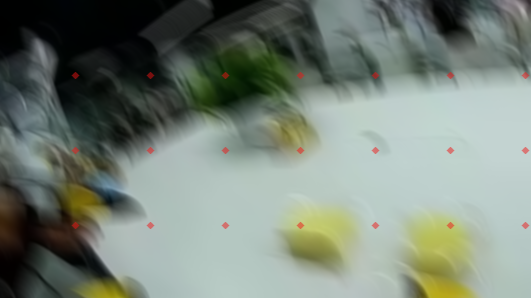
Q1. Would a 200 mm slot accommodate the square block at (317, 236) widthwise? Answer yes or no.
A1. Yes

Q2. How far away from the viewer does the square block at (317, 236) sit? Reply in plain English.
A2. It's roughly 365 mm from the lens.

